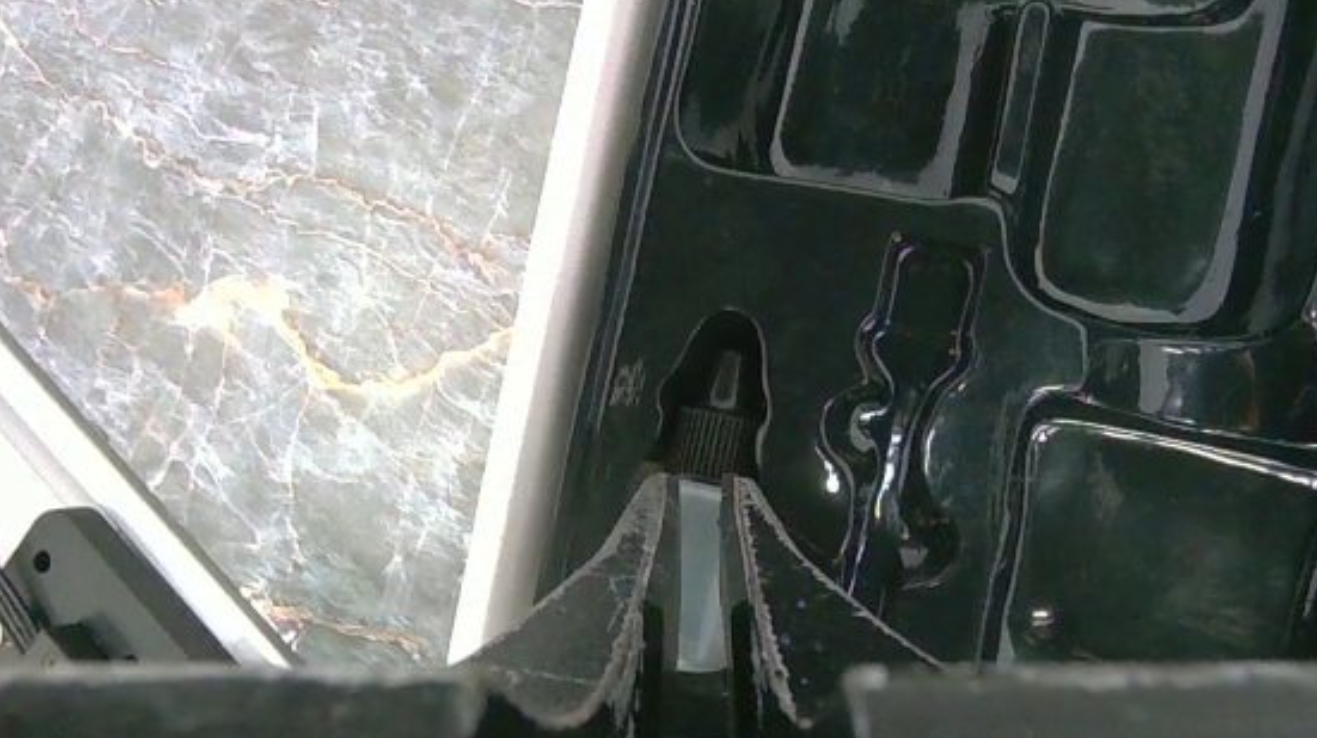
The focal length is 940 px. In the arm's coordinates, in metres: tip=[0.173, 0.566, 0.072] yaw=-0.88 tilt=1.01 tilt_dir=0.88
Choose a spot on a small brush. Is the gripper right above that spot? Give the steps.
Small brush: at (701, 435)
Spot straight below the gripper: (705, 500)
Offset right in the picture: about -0.001 m
Offset up in the picture: about 0.011 m
Picture right, in the arm's axes = (cos(yaw), sin(yaw)) = (cos(-0.88), sin(-0.88)) = (0.637, -0.771)
Picture up, in the arm's axes = (-sin(yaw), cos(yaw)) = (0.771, 0.637)
Move = offset right * picture right + offset up * picture up = -0.001 * (0.637, -0.771) + 0.011 * (0.771, 0.637) = (0.008, 0.008) m
Goal = tip + move = (0.173, 0.566) + (0.008, 0.008) = (0.181, 0.574) m
Length of the move = sqrt(0.008^2 + 0.008^2) = 0.011 m
Lined up (within 0.02 m)? 0.011 < 0.02, so yes
